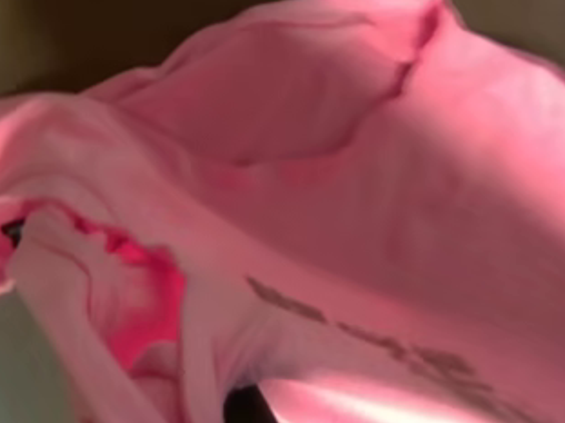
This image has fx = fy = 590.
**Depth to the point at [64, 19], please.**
0.26 m

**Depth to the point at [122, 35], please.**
0.28 m

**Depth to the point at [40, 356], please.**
0.29 m

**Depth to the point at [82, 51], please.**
0.27 m

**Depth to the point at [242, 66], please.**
0.30 m

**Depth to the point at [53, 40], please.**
0.26 m

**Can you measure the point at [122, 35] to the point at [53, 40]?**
0.03 m

